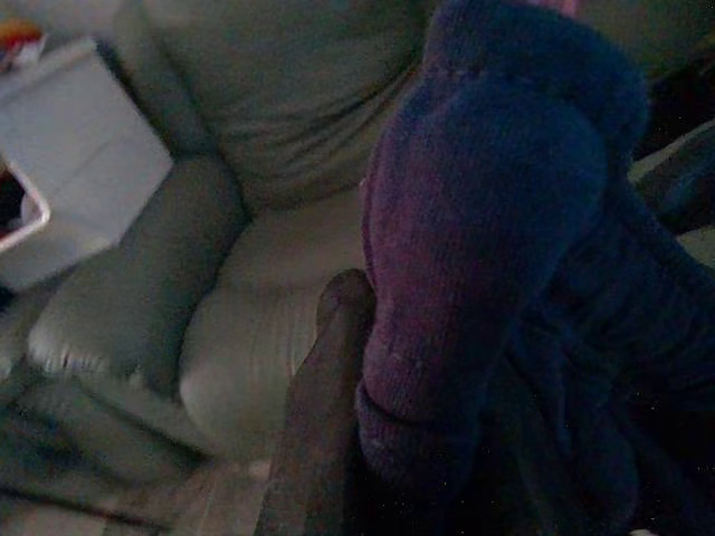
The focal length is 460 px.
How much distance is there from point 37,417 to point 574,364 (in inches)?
38.12

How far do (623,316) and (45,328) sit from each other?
2.682 feet

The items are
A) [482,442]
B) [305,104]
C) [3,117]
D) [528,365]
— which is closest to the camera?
[482,442]

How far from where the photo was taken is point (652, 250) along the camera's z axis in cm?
7.9

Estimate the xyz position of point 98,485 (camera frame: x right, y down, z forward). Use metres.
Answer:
(-0.565, 0.474, 0.966)

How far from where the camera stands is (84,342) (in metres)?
0.663

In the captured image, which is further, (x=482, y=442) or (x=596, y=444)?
(x=596, y=444)

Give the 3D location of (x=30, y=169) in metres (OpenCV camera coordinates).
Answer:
(-0.495, -0.145, 0.673)

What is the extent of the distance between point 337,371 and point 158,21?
1.052 m

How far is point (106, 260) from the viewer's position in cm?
77.3

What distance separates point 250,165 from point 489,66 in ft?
3.146

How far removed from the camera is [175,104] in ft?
3.209

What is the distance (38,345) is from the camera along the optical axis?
0.685 meters

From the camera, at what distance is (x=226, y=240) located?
0.926 meters

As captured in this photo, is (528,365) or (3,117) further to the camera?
(3,117)

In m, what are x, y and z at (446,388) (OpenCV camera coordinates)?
(0.010, 0.015, 0.055)

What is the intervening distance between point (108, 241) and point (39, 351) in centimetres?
20.9

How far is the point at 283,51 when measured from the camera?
2.838 ft

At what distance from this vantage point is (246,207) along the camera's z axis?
1.013 meters

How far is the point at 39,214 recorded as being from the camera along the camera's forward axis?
0.746 m

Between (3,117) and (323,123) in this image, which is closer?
(3,117)

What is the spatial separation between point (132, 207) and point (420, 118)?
0.914 metres

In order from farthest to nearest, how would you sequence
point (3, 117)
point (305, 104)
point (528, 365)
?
1. point (305, 104)
2. point (3, 117)
3. point (528, 365)
